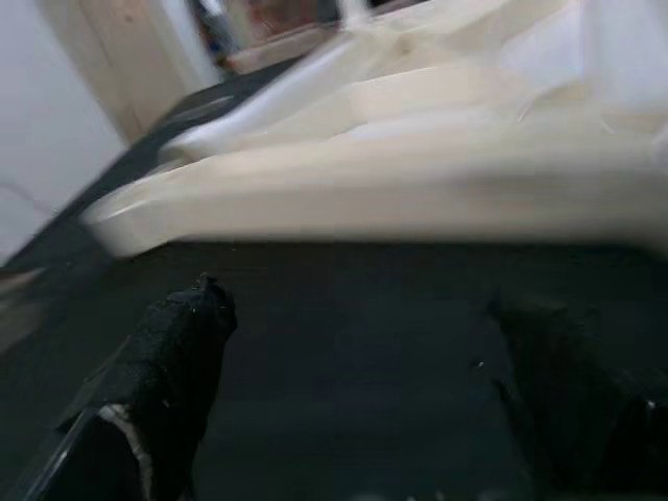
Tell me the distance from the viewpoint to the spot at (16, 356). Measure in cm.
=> The estimated depth of the spot at (16, 356) from the camera is 26.7 cm.
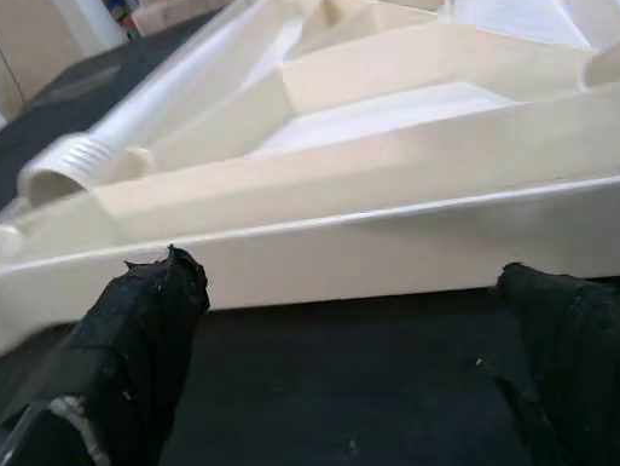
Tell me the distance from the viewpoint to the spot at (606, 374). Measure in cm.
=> The estimated depth of the spot at (606, 374) from the camera is 6.8 cm.
